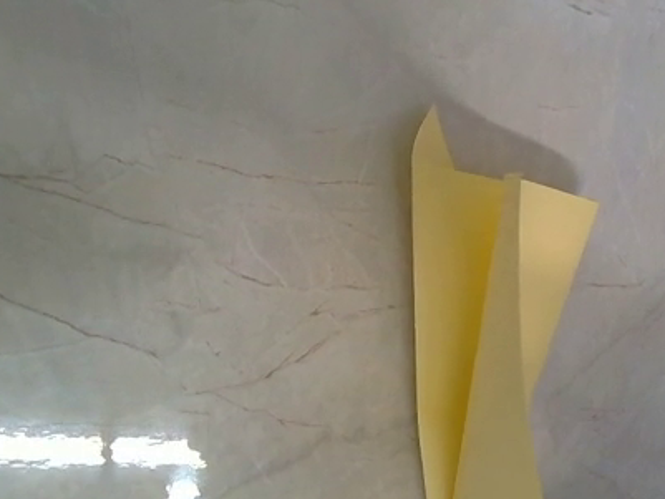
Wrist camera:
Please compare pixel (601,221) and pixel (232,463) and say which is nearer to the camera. pixel (232,463)
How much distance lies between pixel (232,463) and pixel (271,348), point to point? about 3.0cm
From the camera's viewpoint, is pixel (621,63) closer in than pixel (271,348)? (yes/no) no
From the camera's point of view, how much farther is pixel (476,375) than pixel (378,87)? about 2.4cm
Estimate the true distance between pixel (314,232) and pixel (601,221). about 10.7cm
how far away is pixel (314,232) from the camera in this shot about 15.3cm
